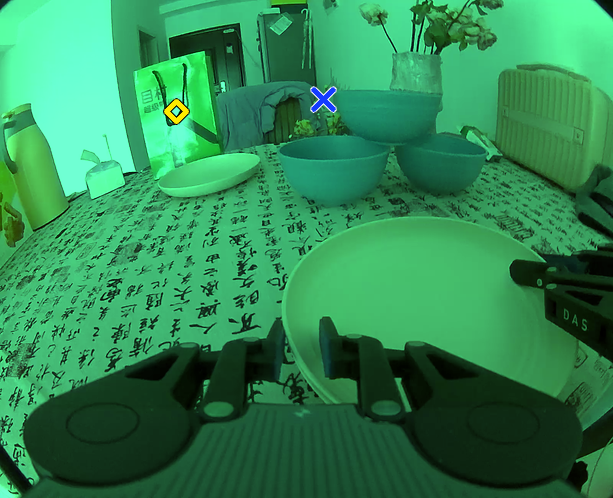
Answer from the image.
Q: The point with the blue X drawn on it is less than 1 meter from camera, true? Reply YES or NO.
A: YES
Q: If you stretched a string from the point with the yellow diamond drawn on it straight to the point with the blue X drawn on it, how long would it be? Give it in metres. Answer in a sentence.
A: My estimate is 0.356 meters.
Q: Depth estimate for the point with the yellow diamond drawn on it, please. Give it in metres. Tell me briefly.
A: About 0.561 meters.
